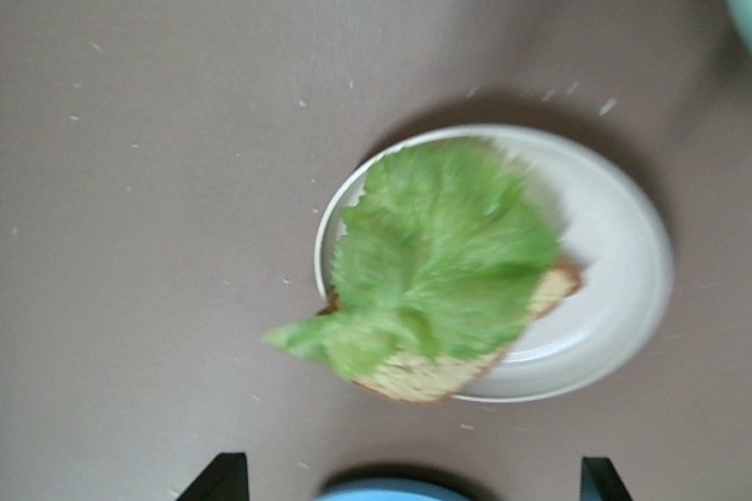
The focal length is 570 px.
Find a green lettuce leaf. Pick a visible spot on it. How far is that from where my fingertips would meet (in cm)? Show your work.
Where the fingertips would meet: at (419, 467), depth ≈ 16.4 cm
Green lettuce leaf: at (445, 250), depth ≈ 27.5 cm
Forward = object depth - fingertip depth = 27.5 - 16.4 = 11.1 cm
Right of the fingertips ≈ 0.5 cm
Down from the fingertips ≈ -6.5 cm
Total distance = sqrt(forward^2 + right^2 + down^2) = sqrt(11.1^2 + 0.5^2 + (-6.5)^2) = 12.9 cm
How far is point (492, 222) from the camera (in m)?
0.273
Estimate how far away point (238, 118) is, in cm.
30.6
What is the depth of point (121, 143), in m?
0.324
